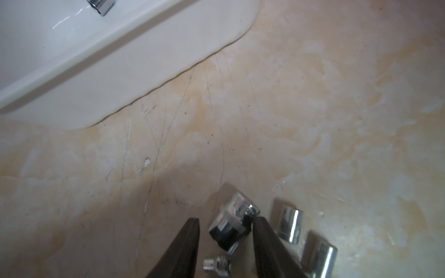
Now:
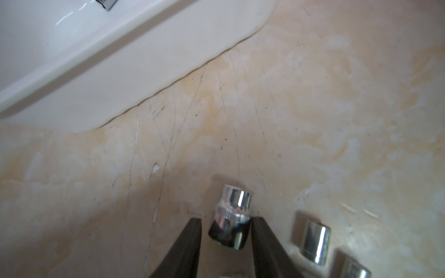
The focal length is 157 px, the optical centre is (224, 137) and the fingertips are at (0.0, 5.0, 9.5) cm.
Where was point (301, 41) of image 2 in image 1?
[281, 46]
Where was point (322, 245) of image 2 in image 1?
[295, 226]
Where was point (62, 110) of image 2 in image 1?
[58, 107]
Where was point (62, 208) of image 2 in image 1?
[57, 201]
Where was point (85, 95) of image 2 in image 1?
[81, 93]
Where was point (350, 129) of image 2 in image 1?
[323, 124]
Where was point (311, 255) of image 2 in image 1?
[286, 236]
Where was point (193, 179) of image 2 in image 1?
[182, 172]
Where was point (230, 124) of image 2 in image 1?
[216, 121]
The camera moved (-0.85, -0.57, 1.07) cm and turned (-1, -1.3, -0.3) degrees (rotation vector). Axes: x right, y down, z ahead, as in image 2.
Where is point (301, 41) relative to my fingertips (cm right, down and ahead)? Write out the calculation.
In image 1: (281, 46)
Lens distortion: small
With the camera's turn undone = (281, 46) rotated by (1, 1.3, 0.3) degrees = (286, 42)
Shift in x = 286 − 301 = -15 px
Pixels from centre = 286 − 224 = 62 px
Depth = (focal length × move right − pixels from centre × move ahead) ÷ shift = (157 × (-0.85) − 62 × 1.07) ÷ (-15) = (-133.45 − 66.34) ÷ (-15) = -199.79 ÷ (-15) = 13.3 cm
Right of the camera ≈ 6.5 cm
Down from the camera ≈ -7.7 cm
From the fingertips = (right, down, depth) − fingertips = (6.5, -7.7, 13.3) − (0.0, 5.0, 9.5) = (6.5, -12.7, 3.8) cm
Would closing now pinch that exact spot? no
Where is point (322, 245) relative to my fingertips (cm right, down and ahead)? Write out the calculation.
In image 1: (295, 226)
Lens distortion: small
With the camera's turn undone = (295, 226) rotated by (1, 1.3, 0.3) degrees = (298, 224)
Shift in x = 298 − 322 = -24 px
Pixels from centre = 298 − 224 = 74 px
Depth = (focal length × move right − pixels from centre × move ahead) ÷ shift = (157 × (-0.85) − 74 × 1.07) ÷ (-24) = (-133.45 − 79.18) ÷ (-24) = -212.63 ÷ (-24) = 8.9 cm
Right of the camera ≈ 5.5 cm
Down from the camera ≈ 5.7 cm
From the fingertips = (right, down, depth) − fingertips = (5.5, 5.7, 8.9) − (0.0, 5.0, 9.5) = (5.5, 0.7, -0.6) cm
Would closing now pinch that exact spot? no
